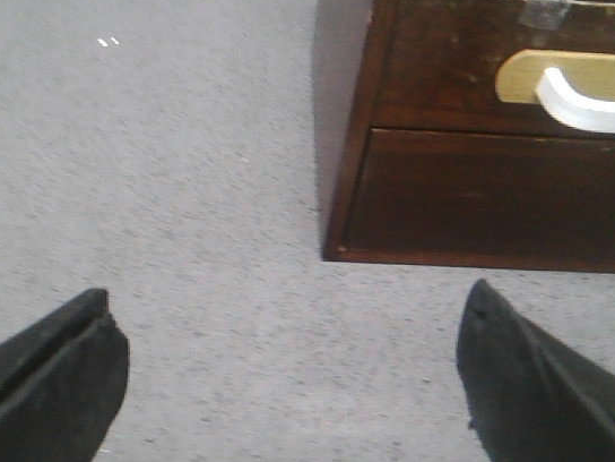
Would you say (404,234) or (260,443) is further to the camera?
(404,234)

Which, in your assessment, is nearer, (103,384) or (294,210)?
(103,384)

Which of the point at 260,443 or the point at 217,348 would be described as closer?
the point at 260,443

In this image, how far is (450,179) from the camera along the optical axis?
31.8 centimetres

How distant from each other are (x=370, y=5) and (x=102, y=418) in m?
0.209

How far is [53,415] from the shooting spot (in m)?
0.082

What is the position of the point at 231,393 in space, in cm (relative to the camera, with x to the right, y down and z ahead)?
(-4.2, 8.8, 30.7)

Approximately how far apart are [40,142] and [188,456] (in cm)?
27.3

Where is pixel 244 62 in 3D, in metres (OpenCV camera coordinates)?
(-0.060, -0.161, 0.526)

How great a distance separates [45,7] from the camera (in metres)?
0.566

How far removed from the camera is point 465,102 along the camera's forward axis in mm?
279

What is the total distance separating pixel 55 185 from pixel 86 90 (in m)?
0.119

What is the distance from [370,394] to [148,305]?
0.141 m

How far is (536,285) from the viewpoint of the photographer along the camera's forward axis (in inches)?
14.78

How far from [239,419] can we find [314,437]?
41 mm

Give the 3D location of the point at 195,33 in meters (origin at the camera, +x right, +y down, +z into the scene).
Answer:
(-0.114, -0.200, 0.554)

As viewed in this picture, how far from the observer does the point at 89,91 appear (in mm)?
474

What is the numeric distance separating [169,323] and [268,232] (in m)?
0.094

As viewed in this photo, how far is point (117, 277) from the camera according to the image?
1.147 feet

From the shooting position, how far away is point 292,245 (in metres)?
0.380

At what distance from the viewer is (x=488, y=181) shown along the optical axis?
0.320m

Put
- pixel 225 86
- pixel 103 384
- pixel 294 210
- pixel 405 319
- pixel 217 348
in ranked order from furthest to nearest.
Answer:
pixel 225 86, pixel 294 210, pixel 405 319, pixel 217 348, pixel 103 384

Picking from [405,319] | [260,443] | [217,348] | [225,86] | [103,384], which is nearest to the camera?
[103,384]
